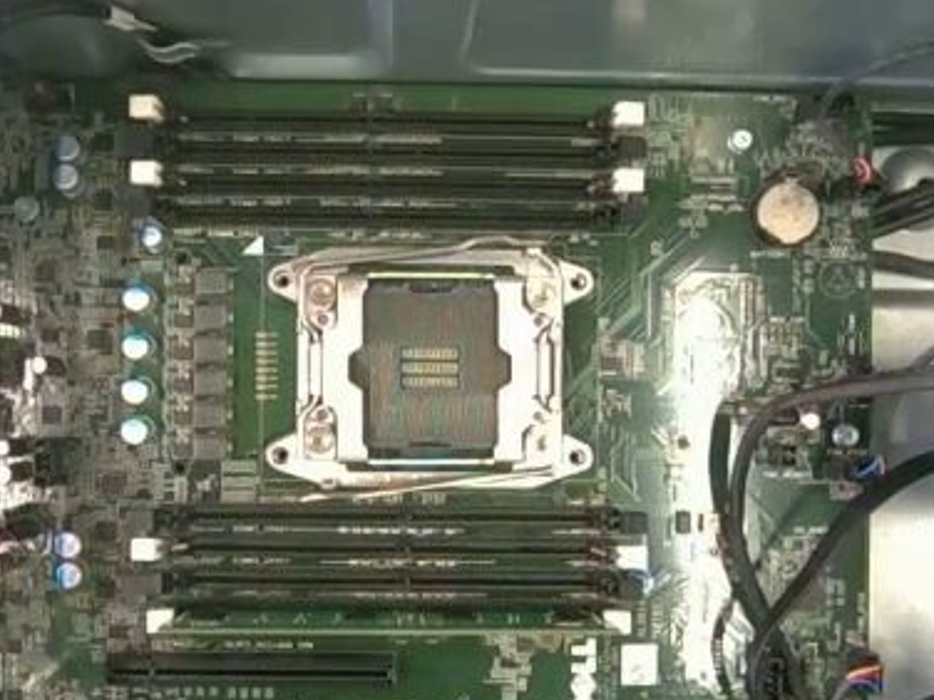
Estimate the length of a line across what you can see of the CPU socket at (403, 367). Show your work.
True span ~ 8.4 cm
Edges: (299, 367), (562, 367)
Span in pixels = 562 - 299 = 263 px
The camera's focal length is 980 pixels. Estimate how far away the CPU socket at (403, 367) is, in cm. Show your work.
Distance = focal length * true span / span in pixels = 980 * 8.4 / 263 = 31.3 cm
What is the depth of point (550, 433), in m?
0.31
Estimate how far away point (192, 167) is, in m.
0.31
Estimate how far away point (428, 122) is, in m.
0.31
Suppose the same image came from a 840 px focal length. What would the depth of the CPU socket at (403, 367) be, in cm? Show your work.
Distance = focal length * true span / span in pixels = 840 * 8.4 / 263 = 26.8 cm
